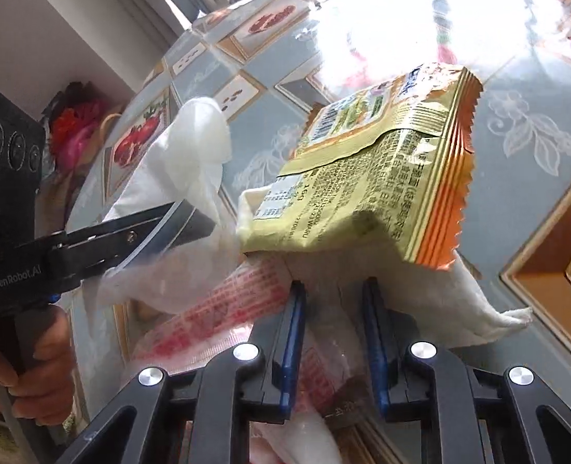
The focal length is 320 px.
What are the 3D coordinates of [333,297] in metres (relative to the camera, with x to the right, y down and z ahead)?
(0.017, 0.024, 0.115)

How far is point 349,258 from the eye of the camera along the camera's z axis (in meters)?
0.108

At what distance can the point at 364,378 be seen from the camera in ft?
0.401

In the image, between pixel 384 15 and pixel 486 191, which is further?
pixel 384 15

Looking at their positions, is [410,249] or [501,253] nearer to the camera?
[410,249]

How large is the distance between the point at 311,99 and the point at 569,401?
0.249 m

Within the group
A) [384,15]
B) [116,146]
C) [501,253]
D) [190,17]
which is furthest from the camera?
[190,17]

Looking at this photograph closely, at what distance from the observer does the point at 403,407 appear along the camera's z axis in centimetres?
6.1

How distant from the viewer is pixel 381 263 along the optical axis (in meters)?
0.103

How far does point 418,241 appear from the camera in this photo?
0.225 ft

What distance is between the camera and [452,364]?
0.064 m

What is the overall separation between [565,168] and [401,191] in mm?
116

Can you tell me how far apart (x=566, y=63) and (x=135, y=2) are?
1.343 metres

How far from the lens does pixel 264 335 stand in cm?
9.0

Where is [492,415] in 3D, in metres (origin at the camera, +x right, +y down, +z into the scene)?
(0.048, 0.046, 0.055)

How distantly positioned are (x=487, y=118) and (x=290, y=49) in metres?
0.214

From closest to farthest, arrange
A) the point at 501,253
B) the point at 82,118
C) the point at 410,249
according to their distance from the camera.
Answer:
1. the point at 410,249
2. the point at 501,253
3. the point at 82,118

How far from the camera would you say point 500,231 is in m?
0.120

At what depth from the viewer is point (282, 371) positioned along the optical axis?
0.076m

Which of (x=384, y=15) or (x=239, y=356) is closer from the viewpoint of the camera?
(x=239, y=356)

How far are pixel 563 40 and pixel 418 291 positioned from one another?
21.9cm

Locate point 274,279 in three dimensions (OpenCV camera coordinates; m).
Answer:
(-0.005, 0.018, 0.123)

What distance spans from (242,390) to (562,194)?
0.513ft
